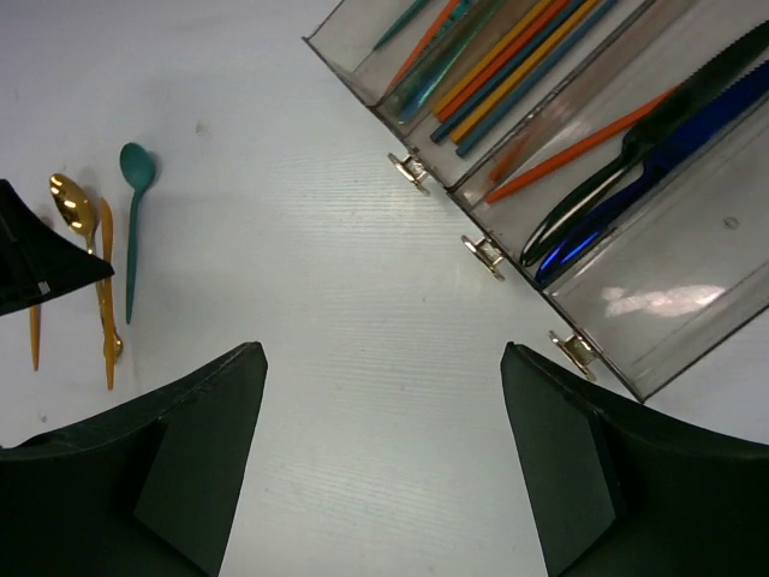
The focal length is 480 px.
- sideways move to the knife near (714, 77): right 20cm
- sideways move to the teal spoon near (137, 165): left 24cm
